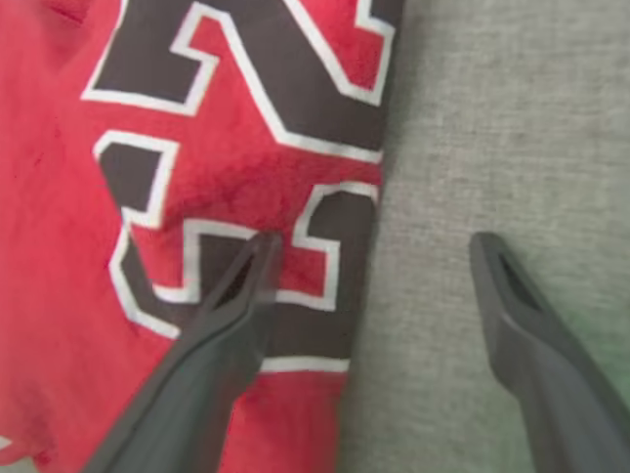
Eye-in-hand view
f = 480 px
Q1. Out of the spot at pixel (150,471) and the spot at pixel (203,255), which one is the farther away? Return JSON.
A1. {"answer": "spot at pixel (203,255)"}

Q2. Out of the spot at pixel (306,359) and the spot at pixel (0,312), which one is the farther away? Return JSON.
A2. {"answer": "spot at pixel (0,312)"}

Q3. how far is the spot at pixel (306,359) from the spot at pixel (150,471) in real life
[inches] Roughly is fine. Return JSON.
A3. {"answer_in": 2}

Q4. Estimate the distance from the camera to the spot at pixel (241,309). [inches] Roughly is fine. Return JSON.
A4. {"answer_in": 3}

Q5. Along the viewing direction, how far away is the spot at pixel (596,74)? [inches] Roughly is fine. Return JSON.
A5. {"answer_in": 3}

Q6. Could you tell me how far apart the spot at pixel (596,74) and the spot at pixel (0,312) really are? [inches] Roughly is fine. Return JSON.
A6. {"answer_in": 6}

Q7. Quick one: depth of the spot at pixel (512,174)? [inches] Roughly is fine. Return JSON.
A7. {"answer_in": 4}

